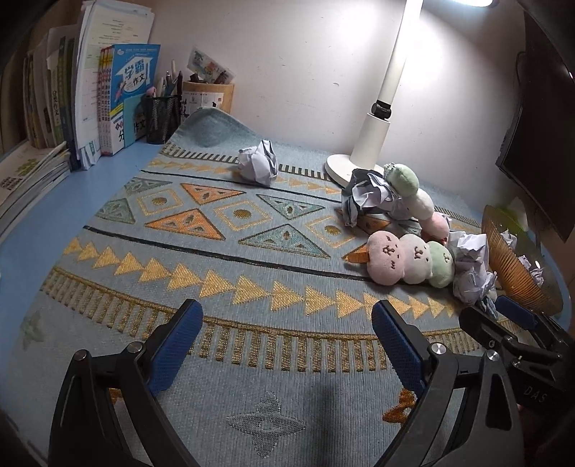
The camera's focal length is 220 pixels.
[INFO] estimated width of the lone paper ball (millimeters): 50
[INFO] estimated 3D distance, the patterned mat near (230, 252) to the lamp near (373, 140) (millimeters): 304
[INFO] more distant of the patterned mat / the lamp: lamp
